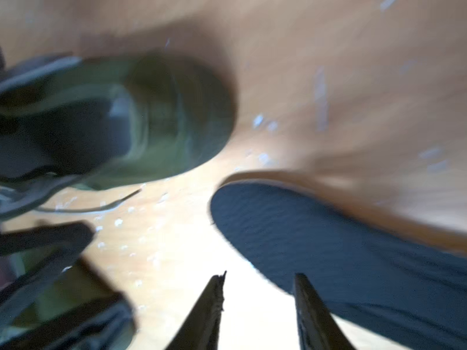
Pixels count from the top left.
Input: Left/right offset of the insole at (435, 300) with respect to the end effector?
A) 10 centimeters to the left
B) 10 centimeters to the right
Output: B)
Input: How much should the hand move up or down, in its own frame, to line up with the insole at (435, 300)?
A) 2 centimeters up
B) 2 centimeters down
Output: B)
